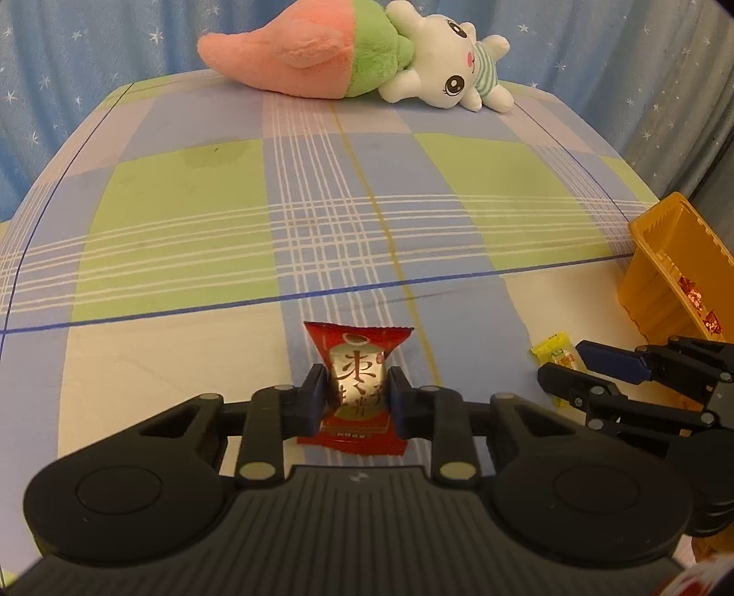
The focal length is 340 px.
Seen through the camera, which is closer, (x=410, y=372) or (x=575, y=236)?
(x=410, y=372)

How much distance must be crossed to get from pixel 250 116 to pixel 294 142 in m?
0.07

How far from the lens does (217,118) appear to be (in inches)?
12.00

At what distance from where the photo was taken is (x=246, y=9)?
39.6 cm

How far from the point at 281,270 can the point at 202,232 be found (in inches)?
2.64

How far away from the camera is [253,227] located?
0.22 metres

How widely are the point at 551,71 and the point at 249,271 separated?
81.4cm

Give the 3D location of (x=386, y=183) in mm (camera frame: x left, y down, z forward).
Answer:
(-22, -85, 263)

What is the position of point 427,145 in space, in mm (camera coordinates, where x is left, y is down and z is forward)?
(-67, -140, 306)

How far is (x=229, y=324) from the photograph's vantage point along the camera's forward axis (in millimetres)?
182

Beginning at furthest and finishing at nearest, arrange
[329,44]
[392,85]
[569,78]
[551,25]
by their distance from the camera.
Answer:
[569,78]
[551,25]
[392,85]
[329,44]

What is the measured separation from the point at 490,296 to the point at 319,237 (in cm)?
11.8

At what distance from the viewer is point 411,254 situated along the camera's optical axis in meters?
0.22

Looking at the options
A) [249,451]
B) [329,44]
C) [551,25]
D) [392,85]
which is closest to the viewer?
[249,451]

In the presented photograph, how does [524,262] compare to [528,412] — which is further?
[524,262]

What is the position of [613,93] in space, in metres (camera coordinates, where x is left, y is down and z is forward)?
(-0.637, -0.492, 0.567)

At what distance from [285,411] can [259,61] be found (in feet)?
1.14

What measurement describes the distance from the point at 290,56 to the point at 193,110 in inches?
5.35

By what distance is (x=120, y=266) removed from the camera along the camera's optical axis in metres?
0.19

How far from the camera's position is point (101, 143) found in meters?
0.28

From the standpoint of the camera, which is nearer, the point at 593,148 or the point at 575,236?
the point at 575,236

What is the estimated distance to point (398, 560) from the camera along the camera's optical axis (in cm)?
3.9

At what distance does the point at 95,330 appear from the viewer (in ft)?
0.54
